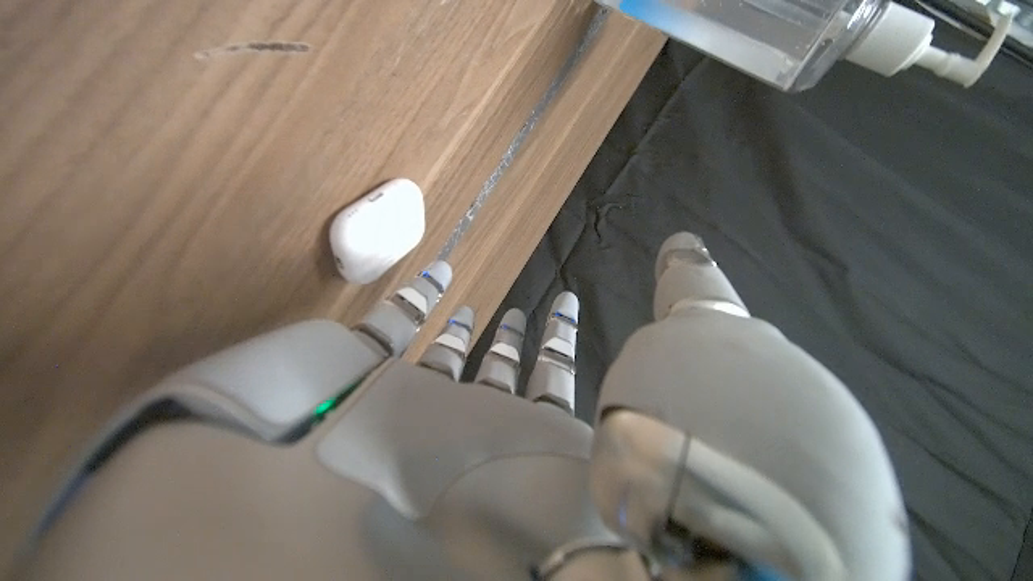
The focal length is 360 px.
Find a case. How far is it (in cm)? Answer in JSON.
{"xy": [375, 228], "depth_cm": 19.7}
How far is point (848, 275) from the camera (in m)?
0.614
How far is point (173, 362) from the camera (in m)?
0.155
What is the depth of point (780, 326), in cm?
58.7
